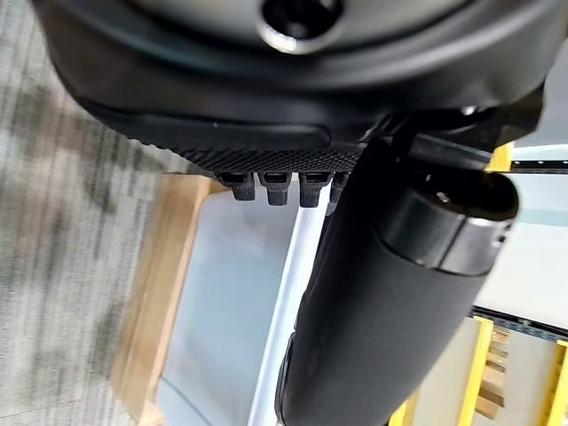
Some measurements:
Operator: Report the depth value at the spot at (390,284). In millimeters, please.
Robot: 65 millimeters
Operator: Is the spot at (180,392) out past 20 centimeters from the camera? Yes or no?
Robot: Yes
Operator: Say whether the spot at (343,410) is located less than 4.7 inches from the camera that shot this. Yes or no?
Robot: Yes
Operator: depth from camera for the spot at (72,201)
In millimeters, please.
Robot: 518 millimeters
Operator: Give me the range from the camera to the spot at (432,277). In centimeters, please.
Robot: 6.1 centimeters
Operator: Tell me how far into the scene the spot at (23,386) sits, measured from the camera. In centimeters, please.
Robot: 50.7 centimeters
